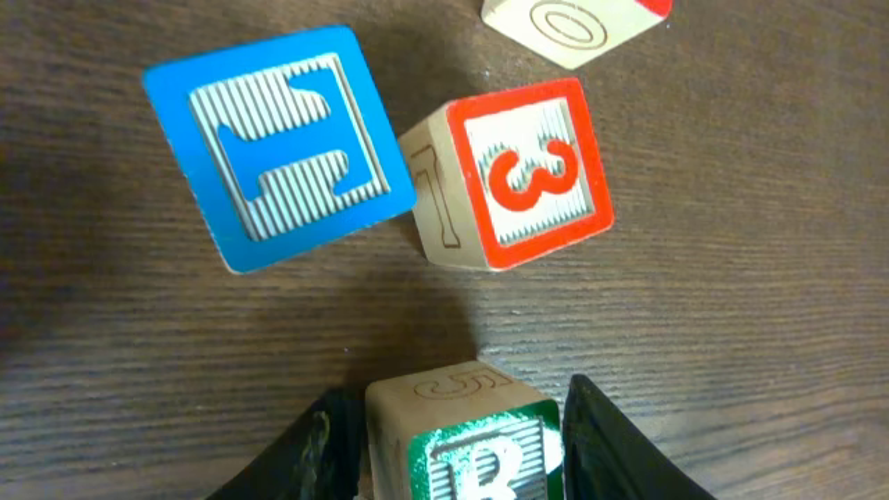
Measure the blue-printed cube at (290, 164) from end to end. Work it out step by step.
Actual size: about 3.0 cm
Opposite edges: (244, 46), (322, 244)
Apparent size = sqrt((322 - 244)^2 + (244 - 46)^2) = 213 px
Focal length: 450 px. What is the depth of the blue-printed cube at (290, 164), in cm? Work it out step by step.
Depth = focal length * actual size / apparent size = 450 * 3.0 / 213 = 6.3 cm
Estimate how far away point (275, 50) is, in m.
0.07
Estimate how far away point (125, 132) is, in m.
0.09
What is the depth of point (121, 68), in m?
0.08
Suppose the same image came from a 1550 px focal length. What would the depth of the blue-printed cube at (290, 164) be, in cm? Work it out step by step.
Depth = focal length * actual size / apparent size = 1550 * 3.0 / 213 = 21.8 cm
